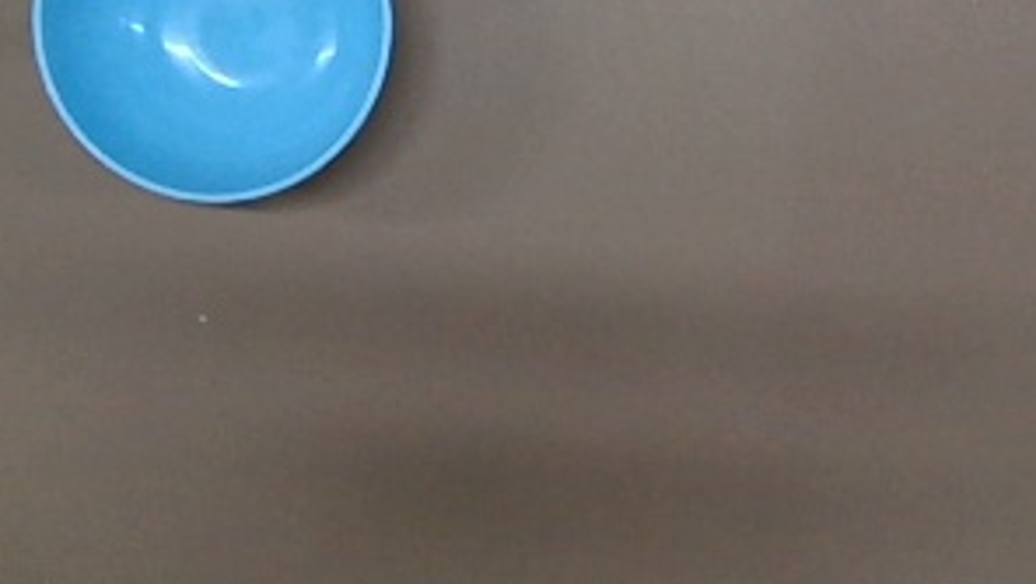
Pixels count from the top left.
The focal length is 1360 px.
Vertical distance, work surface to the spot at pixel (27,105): 0 cm
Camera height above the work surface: 56 cm
